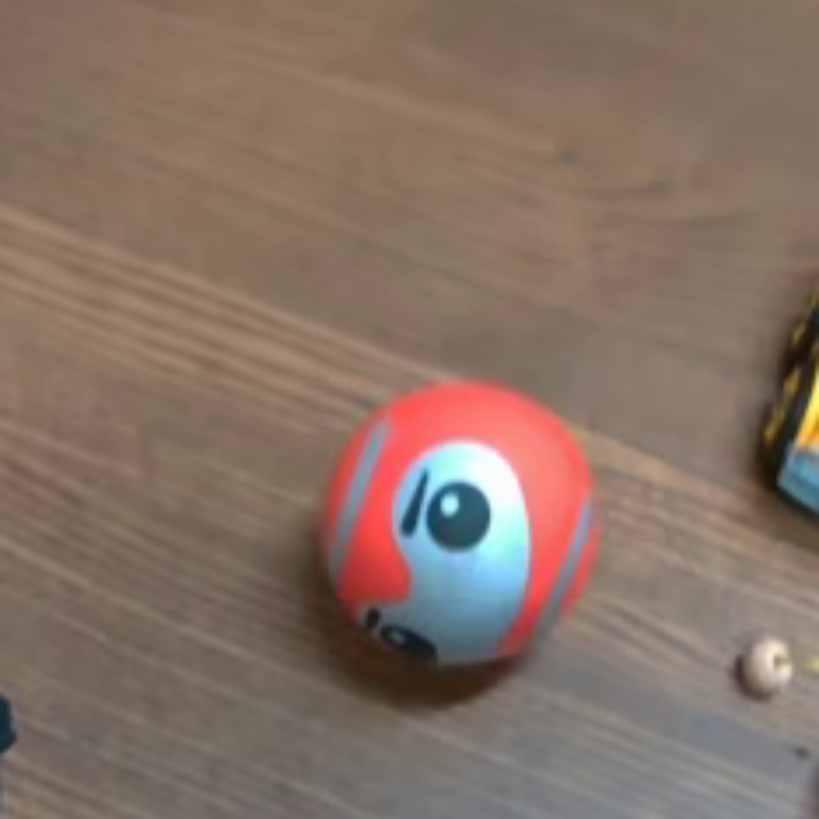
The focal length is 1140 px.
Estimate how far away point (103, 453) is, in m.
0.27
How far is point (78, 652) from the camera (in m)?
0.23
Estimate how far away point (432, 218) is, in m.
0.36
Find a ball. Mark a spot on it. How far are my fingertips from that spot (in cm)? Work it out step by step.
Where the fingertips would meet: pixel (546, 737), depth ≈ 9.5 cm
Ball: pixel (463, 523), depth ≈ 21.6 cm
Forward = object depth − fingertip depth = 21.6 − 9.5 = 12.1 cm
Right of the fingertips ≈ -1.7 cm
Down from the fingertips ≈ 0.2 cm
Distance = √(forward² + right² + down²) = √(12.1² + (-1.7)² + 0.2²) = 12.2 cm
